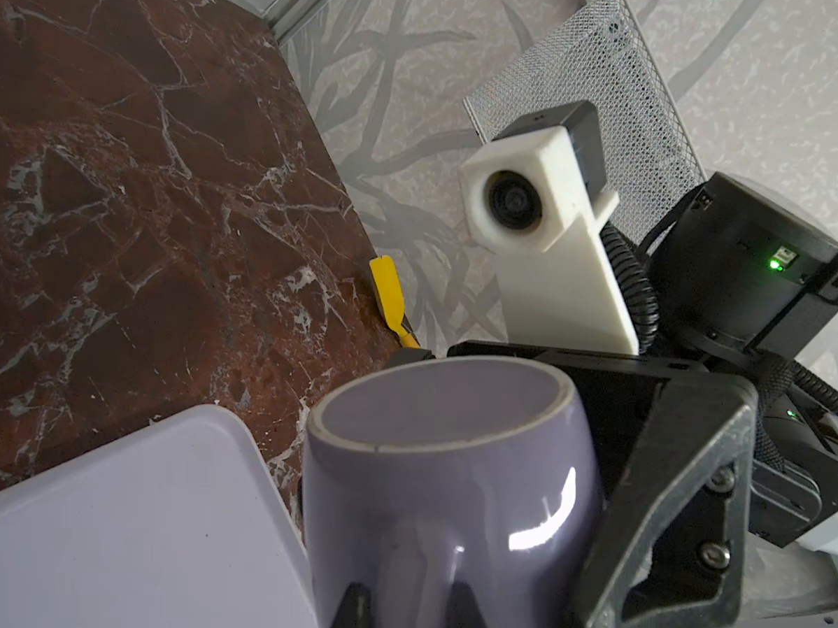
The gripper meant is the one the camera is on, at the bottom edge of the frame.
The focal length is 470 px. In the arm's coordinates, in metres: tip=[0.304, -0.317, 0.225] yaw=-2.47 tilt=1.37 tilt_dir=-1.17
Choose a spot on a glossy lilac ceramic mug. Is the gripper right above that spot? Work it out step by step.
Glossy lilac ceramic mug: pixel (475, 528)
Going straight down, the gripper lands at: (405, 614)
Offset right in the image ≈ 0.001 m
Offset up in the image ≈ 0.013 m
Image right, in the arm's axes = (cos(yaw), sin(yaw)) = (cos(-2.47), sin(-2.47)) = (-0.783, -0.622)
Image up, in the arm's axes = (-sin(yaw), cos(yaw)) = (0.622, -0.783)
Move = offset right × image right + offset up × image up = 0.001 × (-0.783, -0.622) + 0.013 × (0.622, -0.783) = (0.007, -0.011) m
Target = tip + move = (0.304, -0.317) + (0.007, -0.011) = (0.311, -0.328) m
Length of the move = √(0.007² + (-0.011)²) = 0.013 m
Lined up (within 0.02 m)? 0.013 < 0.02, so yes
